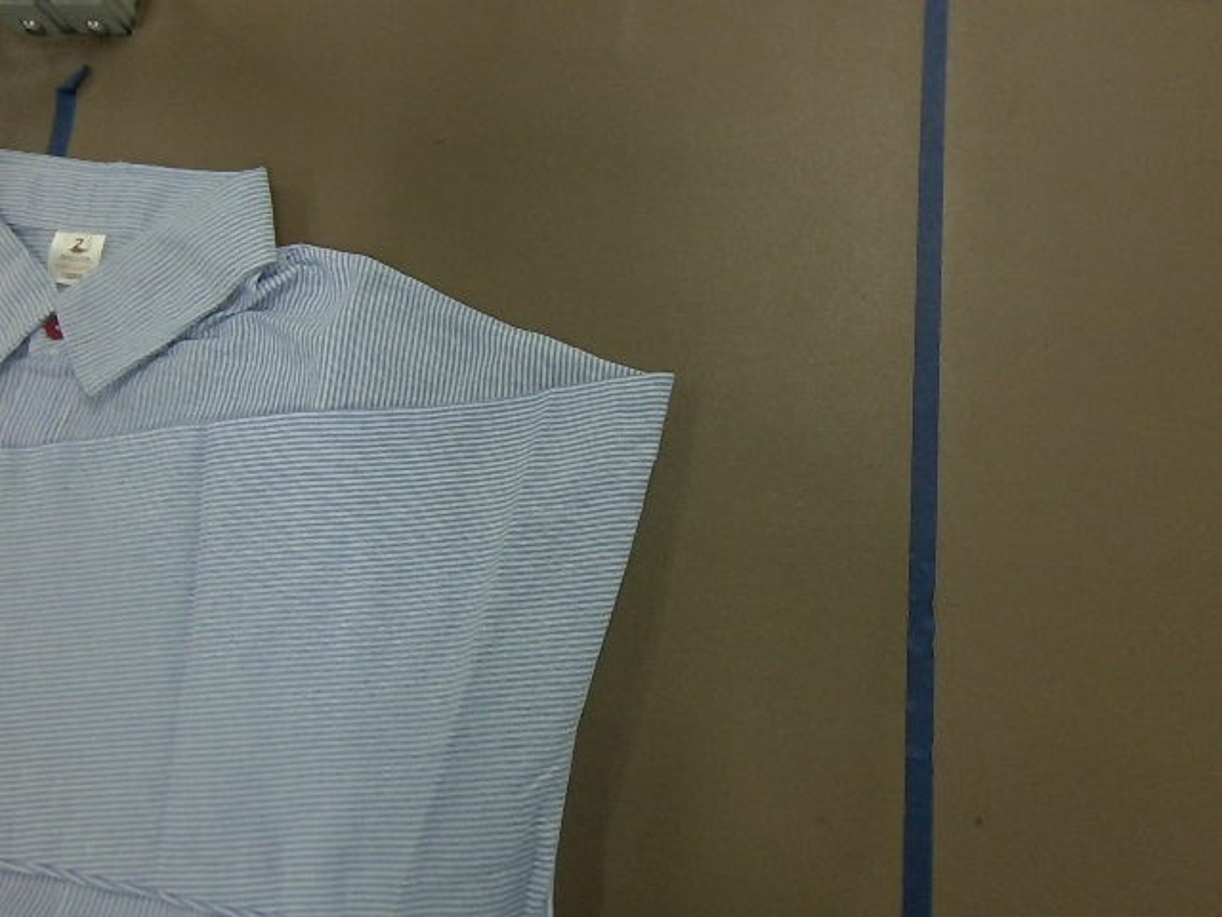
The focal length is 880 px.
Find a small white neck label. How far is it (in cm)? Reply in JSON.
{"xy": [73, 258], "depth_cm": 39.9}
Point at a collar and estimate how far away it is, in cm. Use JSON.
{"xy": [197, 230], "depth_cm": 38.5}
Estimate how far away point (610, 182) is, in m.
0.384
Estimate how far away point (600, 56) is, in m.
0.400
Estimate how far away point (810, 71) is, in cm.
38.9
